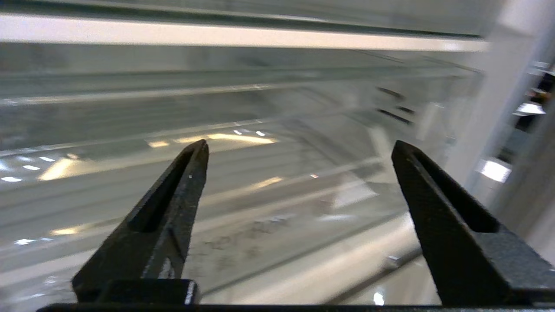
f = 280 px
- Estimate depth: the spot at (468, 40).
- Approximately 0.207 m.
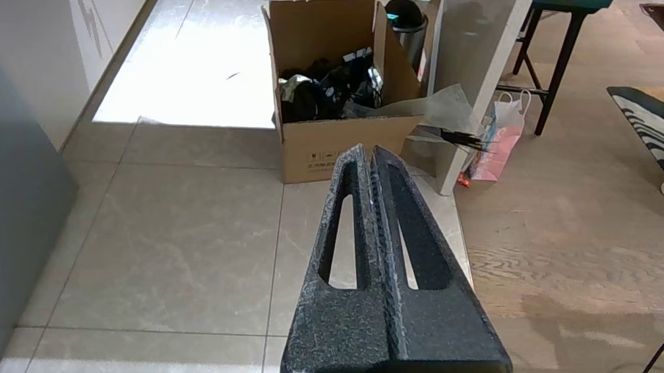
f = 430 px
- Estimate depth: the spot at (189, 9).
- Approximately 2.095 m.
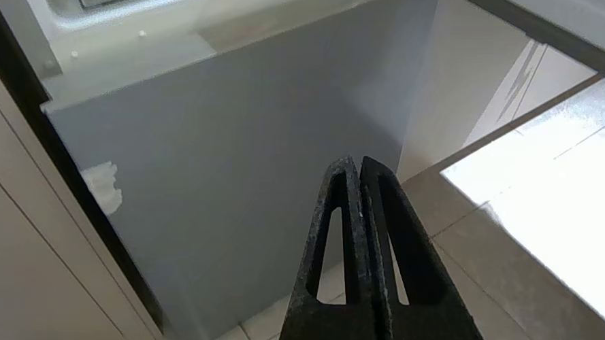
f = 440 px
- Estimate depth: the spot at (133, 191).
- Approximately 0.624 m.
